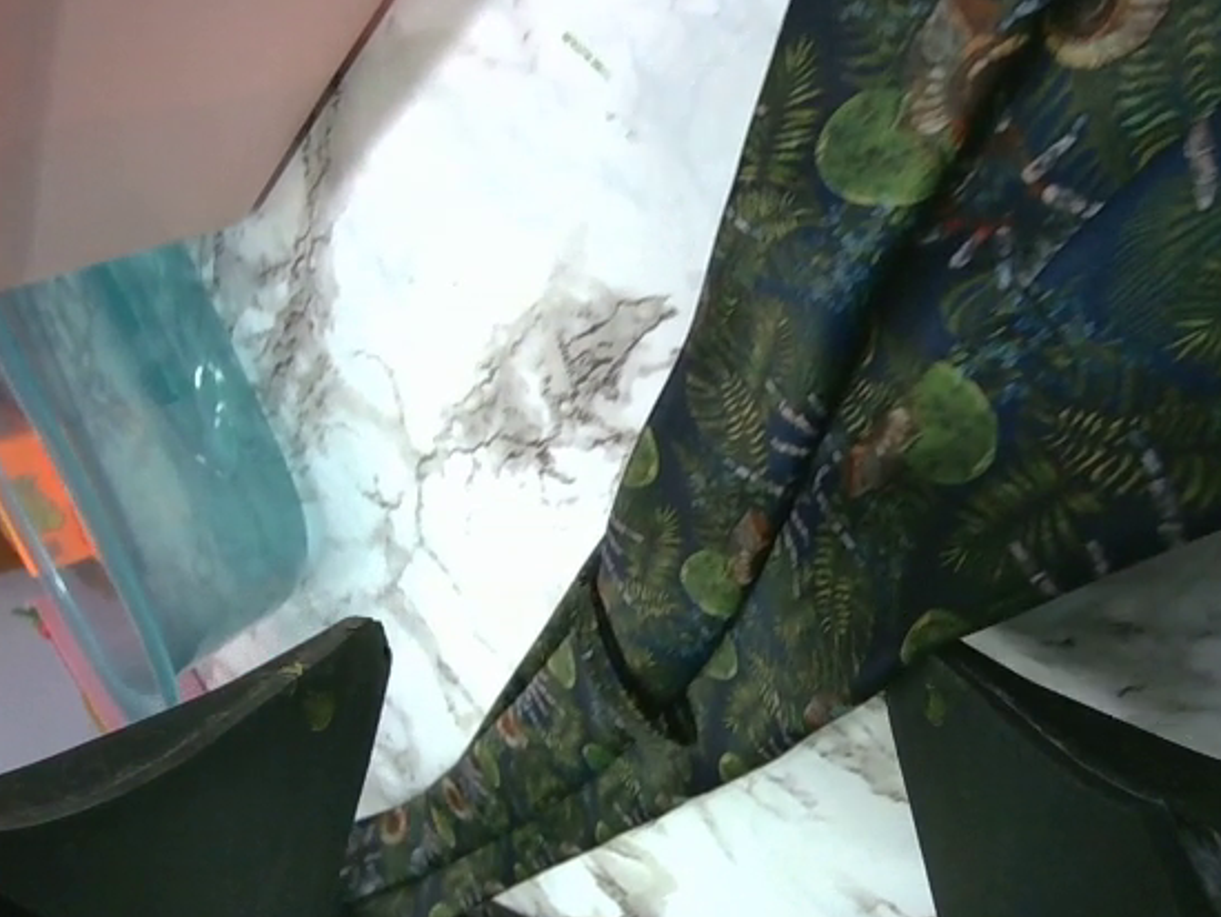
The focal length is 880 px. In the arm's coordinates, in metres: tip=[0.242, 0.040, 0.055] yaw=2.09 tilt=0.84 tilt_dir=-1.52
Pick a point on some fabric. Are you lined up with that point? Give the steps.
Fabric: at (1026, 334)
Where the gripper would land, going straight down: (744, 559)
Offset right in the image ≈ 0.045 m
Offset up in the image ≈ 0.055 m
Image right, in the arm's axes = (cos(yaw), sin(yaw)) = (cos(2.09), sin(2.09)) = (-0.496, 0.868)
Image up, in the arm's axes = (-sin(yaw), cos(yaw)) = (-0.868, -0.496)
Move = offset right * image right + offset up * image up = 0.045 * (-0.496, 0.868) + 0.055 * (-0.868, -0.496) = (-0.070, 0.012) m
Target = tip + move = (0.242, 0.040) + (-0.070, 0.012) = (0.172, 0.052) m
Length of the move = sqrt((-0.070)^2 + 0.012^2) = 0.071 m
Lined up (within 0.02 m)? 0.071 >= 0.02, so no
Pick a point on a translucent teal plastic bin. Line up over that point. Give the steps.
Translucent teal plastic bin: at (109, 356)
Where the gripper would land, going straight down: (744, 559)
Offset right in the image ≈ -0.243 m
Offset up in the image ≈ -0.006 m (measured parallel to the ground, though from here the point appears above the landing spot)
Image right, in the arm's axes = (cos(yaw), sin(yaw)) = (cos(2.09), sin(2.09)) = (-0.496, 0.868)
Image up, in the arm's axes = (-sin(yaw), cos(yaw)) = (-0.868, -0.496)
Move = offset right * image right + offset up * image up = -0.243 * (-0.496, 0.868) + (-0.006) * (-0.868, -0.496) = (0.126, -0.208) m
Target = tip + move = (0.242, 0.040) + (0.126, -0.208) = (0.368, -0.168) m
Length of the move = sqrt(0.126^2 + (-0.208)^2) = 0.243 m
Lined up to begin with (within 0.02 m)? 0.243 >= 0.02, so no
